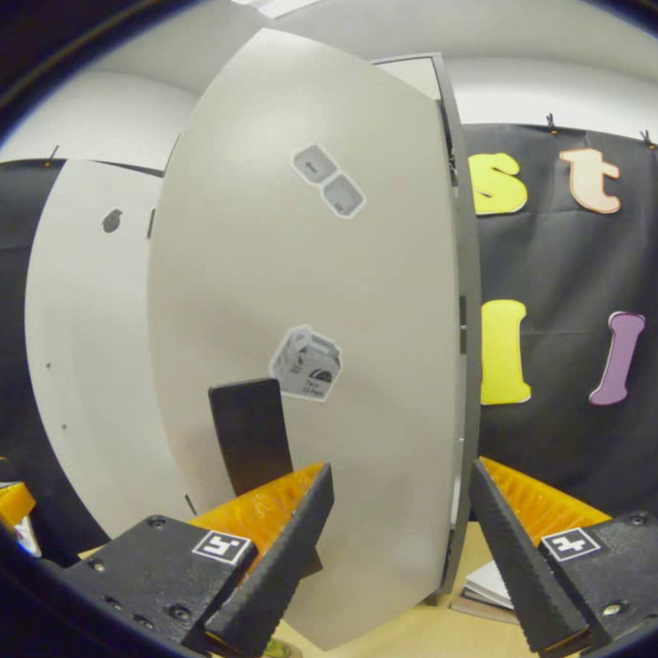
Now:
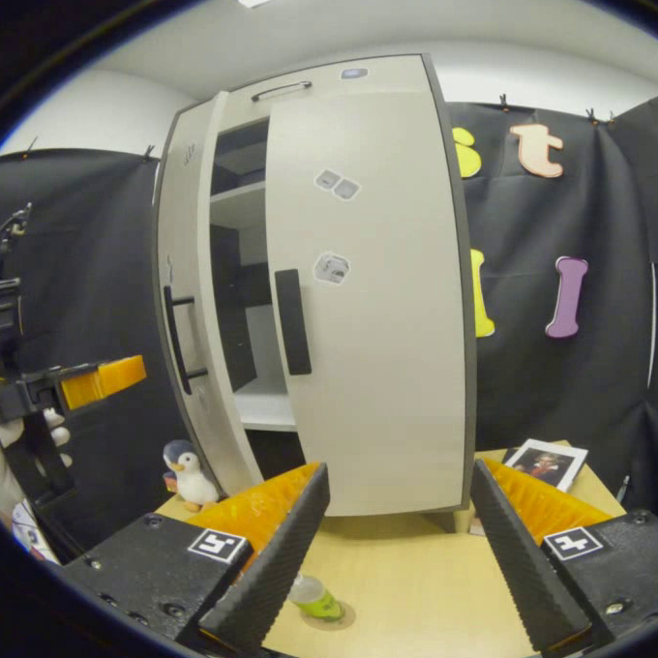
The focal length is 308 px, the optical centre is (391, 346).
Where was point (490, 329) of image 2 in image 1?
[525, 395]
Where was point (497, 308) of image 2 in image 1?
[536, 370]
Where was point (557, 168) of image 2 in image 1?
[614, 202]
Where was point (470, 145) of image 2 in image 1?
[515, 174]
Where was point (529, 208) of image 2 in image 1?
[581, 251]
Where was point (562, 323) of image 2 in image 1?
[610, 390]
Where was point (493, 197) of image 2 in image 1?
[540, 238]
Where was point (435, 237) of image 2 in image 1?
[434, 320]
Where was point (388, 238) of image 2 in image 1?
[366, 321]
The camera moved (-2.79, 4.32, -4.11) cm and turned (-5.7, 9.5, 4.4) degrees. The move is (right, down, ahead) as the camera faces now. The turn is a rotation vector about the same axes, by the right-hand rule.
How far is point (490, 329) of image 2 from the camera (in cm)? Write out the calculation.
Same point in image 1: (525, 395)
Lens distortion: too large to triangulate
Estimated depth ≈ 38.2 cm
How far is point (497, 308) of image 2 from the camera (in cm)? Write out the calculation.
Same point in image 1: (536, 370)
Lens distortion: too large to triangulate
Estimated depth ≈ 37.7 cm
